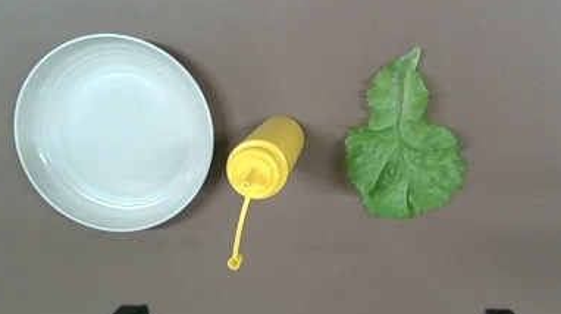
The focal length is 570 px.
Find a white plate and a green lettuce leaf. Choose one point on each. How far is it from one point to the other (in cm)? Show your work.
White plate: pixel (113, 126), depth: about 57.7 cm
Green lettuce leaf: pixel (407, 165), depth: about 56.5 cm
Offset across the image: about 30.0 cm
Depth offset = 57.7 - 56.5 = 1.2 cm
Straight-line distance = sqrt(offset across the image^2 + depth offset^2) = sqrt(30.0^2 + 1.2^2) = 30.0 cm
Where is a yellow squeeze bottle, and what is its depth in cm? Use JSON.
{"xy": [260, 165], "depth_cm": 42.7}
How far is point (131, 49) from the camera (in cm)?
55.4
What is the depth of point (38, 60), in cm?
57.2
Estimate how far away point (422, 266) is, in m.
0.597
